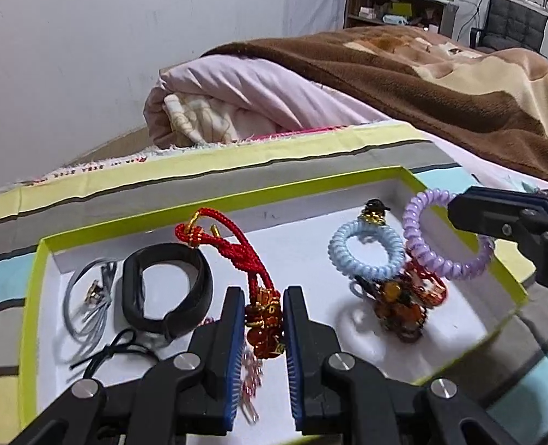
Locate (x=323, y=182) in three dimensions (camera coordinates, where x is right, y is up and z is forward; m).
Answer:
(0.036, 0.029, 0.242)

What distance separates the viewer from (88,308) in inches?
6.91

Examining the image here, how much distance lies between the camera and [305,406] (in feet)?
0.219

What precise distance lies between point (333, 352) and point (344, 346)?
100 mm

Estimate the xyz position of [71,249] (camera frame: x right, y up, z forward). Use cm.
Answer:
(-13.3, -1.9, 19.2)

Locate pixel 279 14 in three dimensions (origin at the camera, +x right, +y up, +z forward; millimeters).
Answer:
(39, 1094, 1529)

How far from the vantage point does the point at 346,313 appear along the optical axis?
0.192 meters

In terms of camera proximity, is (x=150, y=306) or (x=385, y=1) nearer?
(x=150, y=306)

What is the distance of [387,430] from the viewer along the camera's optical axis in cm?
5.3

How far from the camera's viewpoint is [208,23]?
1.232 m

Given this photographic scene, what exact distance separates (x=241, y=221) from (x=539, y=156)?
57.8 centimetres

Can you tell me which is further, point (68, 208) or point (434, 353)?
point (68, 208)

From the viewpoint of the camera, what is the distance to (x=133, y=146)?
1249 mm

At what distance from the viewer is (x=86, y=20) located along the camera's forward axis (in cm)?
83.5

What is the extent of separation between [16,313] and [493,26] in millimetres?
2591

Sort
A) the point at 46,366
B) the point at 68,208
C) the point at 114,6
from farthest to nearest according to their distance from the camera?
1. the point at 114,6
2. the point at 68,208
3. the point at 46,366

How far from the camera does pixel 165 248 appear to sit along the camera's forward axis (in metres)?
0.207

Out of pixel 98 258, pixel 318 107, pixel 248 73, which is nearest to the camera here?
pixel 98 258

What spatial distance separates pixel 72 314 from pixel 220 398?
0.157 metres

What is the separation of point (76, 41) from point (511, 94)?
124.0 centimetres

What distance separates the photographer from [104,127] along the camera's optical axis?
43.67 inches

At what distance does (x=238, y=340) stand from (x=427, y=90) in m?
0.609

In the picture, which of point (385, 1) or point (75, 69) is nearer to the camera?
point (75, 69)
